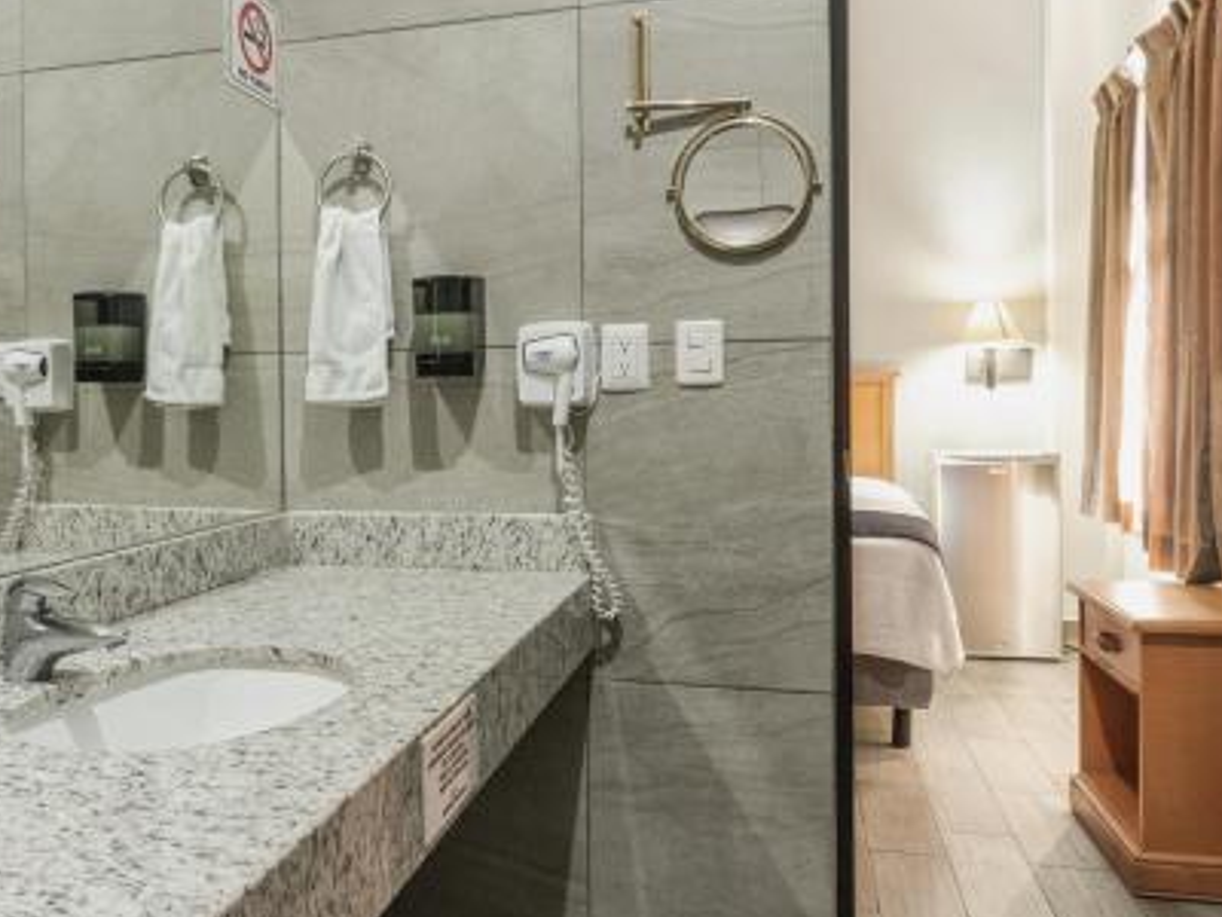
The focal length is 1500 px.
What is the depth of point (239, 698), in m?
2.065
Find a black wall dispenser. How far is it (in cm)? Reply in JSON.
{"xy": [447, 325], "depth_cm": 259.2}
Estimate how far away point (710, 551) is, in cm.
254.2
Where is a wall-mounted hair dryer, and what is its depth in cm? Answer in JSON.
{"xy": [560, 395], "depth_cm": 253.0}
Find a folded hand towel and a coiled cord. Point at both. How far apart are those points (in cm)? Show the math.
Folded hand towel: at (349, 310), depth ≈ 267.7 cm
Coiled cord: at (588, 530), depth ≈ 258.2 cm
Difference across the image ≈ 56.7 cm
Depth difference = 267.7 - 258.2 = 9.5 cm
Distance = sqrt(difference across the image^2 + depth difference^2) = sqrt(56.7^2 + 9.5^2) = 57.5 cm
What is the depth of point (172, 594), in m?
2.354
